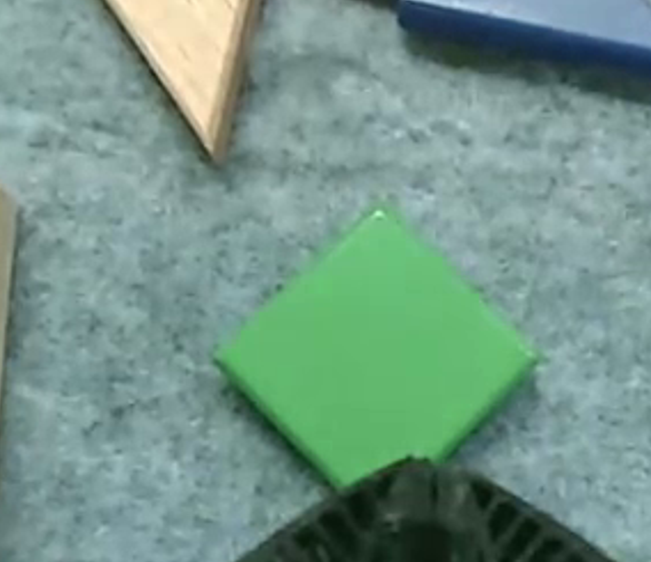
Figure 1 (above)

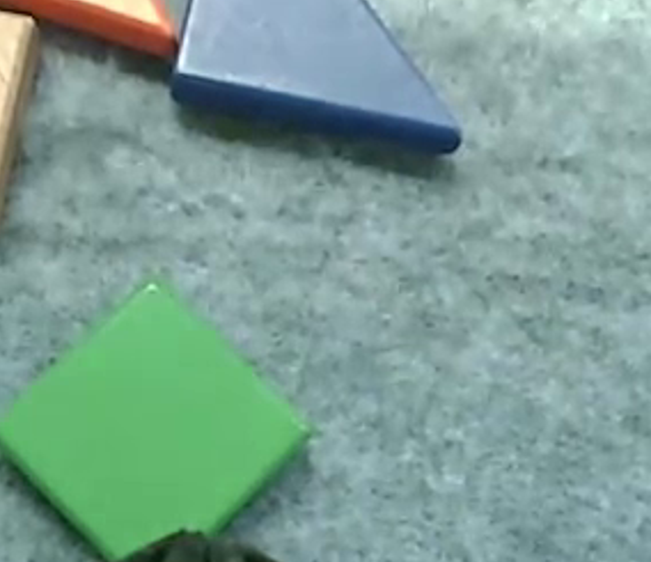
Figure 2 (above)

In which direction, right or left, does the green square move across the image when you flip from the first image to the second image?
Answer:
left
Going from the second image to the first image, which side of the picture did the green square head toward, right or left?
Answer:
right
